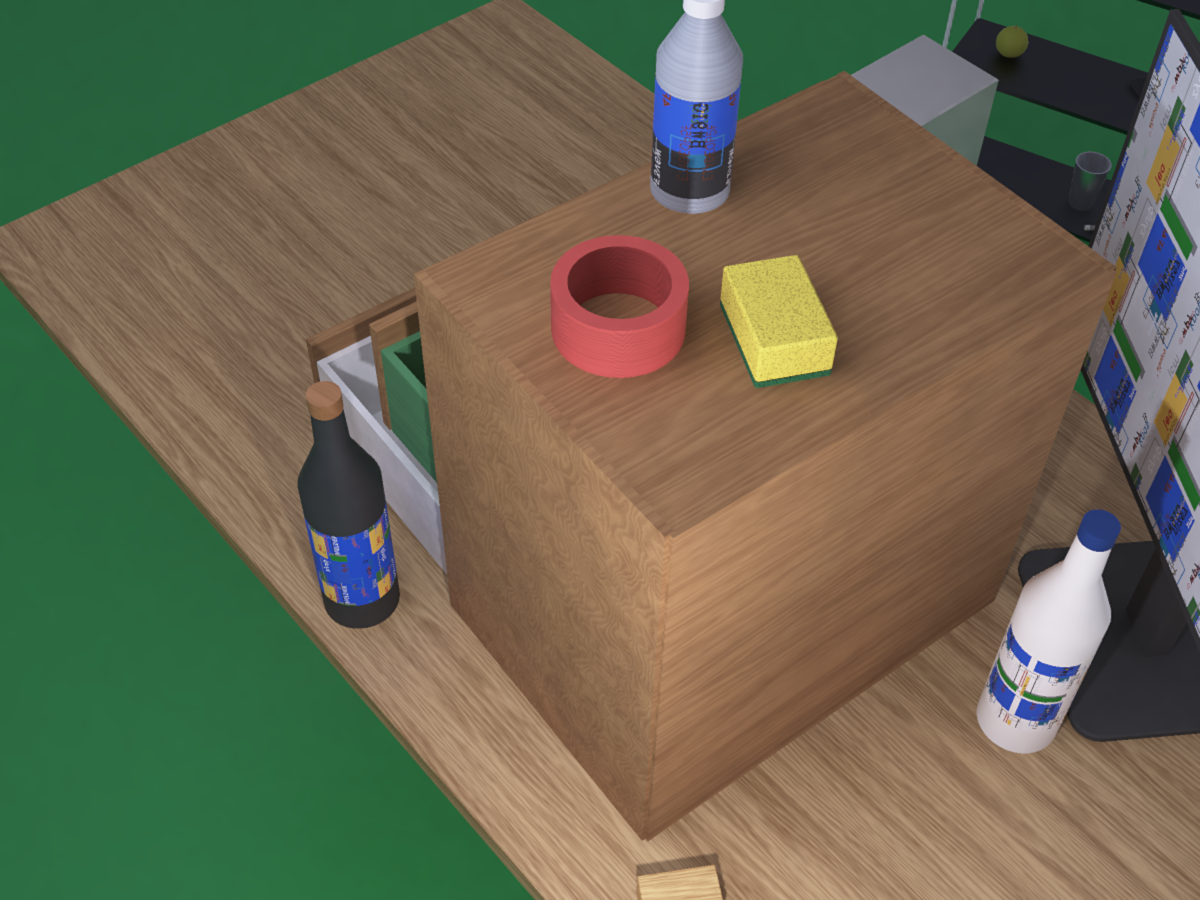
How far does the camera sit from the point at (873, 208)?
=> 1.2 m
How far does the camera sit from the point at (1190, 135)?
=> 1.3 m
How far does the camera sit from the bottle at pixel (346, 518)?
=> 1.4 m
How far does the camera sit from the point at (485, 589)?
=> 1.4 m
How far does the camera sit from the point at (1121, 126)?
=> 2.9 m
